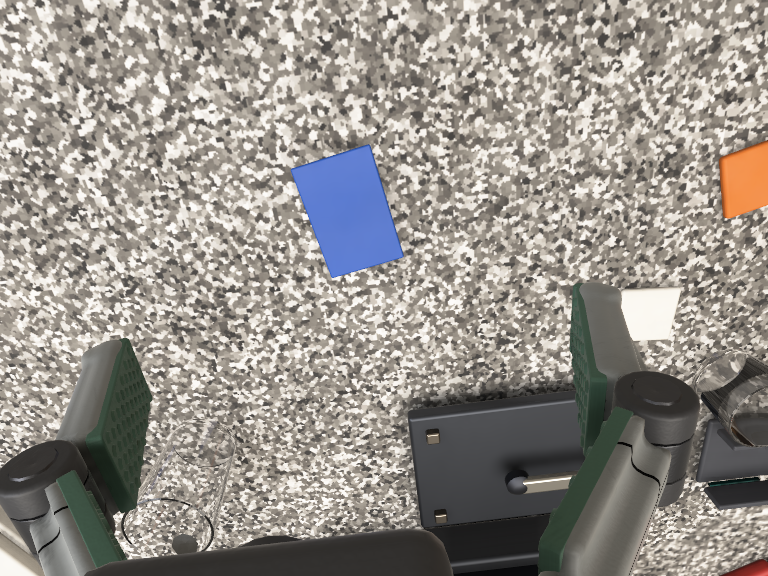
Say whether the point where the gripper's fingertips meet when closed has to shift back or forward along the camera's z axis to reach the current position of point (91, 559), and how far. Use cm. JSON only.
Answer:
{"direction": "back", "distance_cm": 7.6}

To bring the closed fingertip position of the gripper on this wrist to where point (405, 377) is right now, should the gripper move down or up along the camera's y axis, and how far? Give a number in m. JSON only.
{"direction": "down", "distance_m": 0.062}

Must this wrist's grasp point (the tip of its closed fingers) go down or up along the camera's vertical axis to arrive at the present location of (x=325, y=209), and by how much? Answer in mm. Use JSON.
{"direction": "up", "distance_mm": 76}

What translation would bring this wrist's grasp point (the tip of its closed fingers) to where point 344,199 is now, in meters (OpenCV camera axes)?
(-0.020, -0.083, 0.198)

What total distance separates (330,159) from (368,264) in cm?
8.5

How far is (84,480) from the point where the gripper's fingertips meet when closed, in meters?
0.080

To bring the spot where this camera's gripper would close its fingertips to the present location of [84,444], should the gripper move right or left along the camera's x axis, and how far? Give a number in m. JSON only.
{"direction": "left", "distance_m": 0.059}

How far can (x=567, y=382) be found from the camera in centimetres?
43.9

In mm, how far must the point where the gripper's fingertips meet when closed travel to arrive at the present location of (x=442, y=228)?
230

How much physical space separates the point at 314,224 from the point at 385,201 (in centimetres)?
5.6

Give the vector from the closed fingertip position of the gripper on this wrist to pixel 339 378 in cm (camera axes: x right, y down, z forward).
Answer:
(-3.0, 6.2, 27.0)

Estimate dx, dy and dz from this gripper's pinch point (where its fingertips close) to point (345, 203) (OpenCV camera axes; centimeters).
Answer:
(-1.9, -8.0, 20.0)

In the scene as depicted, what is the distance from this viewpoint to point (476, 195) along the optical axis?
361 millimetres

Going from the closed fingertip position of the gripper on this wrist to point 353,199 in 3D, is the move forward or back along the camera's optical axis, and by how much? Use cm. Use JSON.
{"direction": "forward", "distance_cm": 19.9}

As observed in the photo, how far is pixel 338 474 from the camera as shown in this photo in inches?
18.72

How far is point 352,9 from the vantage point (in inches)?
12.07

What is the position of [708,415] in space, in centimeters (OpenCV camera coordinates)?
(31.0, 12.2, 46.2)

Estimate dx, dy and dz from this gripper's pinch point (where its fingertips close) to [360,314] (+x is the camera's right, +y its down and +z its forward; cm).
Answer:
(-1.0, 0.4, 24.3)

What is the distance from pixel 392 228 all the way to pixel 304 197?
69mm

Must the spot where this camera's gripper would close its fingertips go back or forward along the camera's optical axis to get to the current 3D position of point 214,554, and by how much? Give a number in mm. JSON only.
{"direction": "back", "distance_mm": 117}
